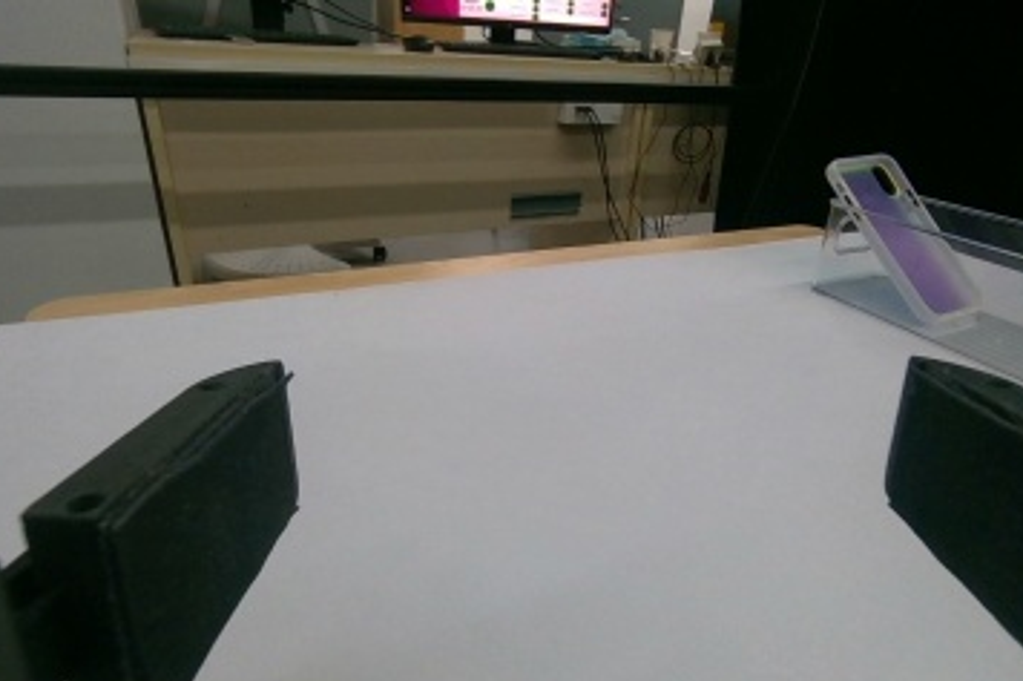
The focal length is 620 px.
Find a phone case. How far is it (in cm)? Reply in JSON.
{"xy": [866, 179], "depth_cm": 49.0}
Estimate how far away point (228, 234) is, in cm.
136.6
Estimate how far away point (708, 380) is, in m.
0.357
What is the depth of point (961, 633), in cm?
20.6
